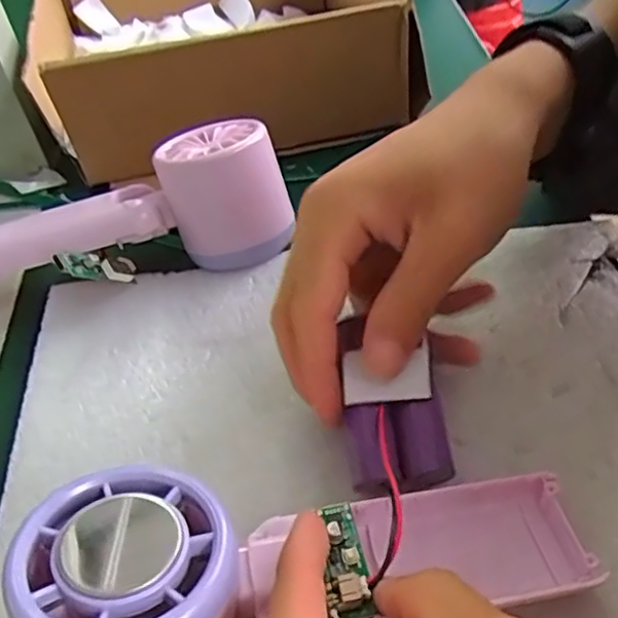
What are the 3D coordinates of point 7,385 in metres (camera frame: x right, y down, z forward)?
(-0.131, 0.035, 0.296)

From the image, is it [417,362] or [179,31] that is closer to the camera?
[417,362]

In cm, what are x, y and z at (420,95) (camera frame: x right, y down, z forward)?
(6.9, -12.7, 41.2)

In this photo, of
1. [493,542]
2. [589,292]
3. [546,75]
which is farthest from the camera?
[589,292]

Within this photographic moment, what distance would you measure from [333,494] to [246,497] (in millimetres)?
33

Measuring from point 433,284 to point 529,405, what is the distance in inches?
2.72

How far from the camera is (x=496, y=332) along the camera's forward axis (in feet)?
0.92

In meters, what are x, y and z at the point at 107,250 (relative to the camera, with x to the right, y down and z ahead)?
(-0.091, -0.025, 0.316)

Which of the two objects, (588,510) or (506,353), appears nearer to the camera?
(588,510)

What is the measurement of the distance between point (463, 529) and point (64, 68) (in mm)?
299

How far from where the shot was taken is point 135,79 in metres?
0.37

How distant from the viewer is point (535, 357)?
270 millimetres

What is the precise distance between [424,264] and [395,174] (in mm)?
32

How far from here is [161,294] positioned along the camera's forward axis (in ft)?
1.05

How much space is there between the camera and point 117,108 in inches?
15.17

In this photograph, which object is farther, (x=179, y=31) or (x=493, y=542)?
(x=179, y=31)

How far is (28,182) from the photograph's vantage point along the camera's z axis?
1.325 ft

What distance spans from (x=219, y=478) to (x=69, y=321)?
116 millimetres

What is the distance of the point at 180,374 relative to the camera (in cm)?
28.2

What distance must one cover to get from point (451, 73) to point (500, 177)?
678mm

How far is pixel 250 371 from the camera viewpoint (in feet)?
0.91

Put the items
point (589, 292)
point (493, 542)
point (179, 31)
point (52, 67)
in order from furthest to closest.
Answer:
point (179, 31) > point (52, 67) > point (589, 292) > point (493, 542)

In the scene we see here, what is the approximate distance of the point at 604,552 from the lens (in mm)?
204
